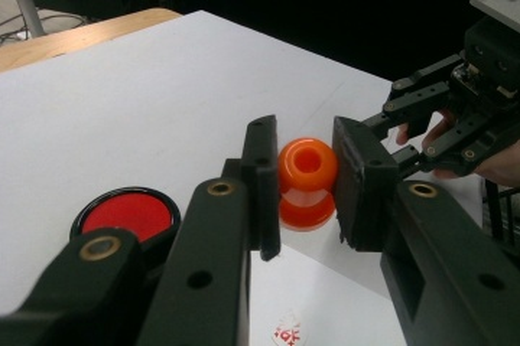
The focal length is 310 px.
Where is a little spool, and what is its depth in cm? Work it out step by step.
Pixel: (306, 157)
Edge pixels: (308, 137), (308, 229)
Size in pixels = 229 − 137 = 92 px
Actual size ≈ 3.1 cm
Distance = focal length × actual size ÷ size in pixels = 310 × 3.1 ÷ 92 = 10.4 cm
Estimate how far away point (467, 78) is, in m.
0.213
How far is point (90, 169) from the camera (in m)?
0.256
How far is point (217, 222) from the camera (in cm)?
6.1
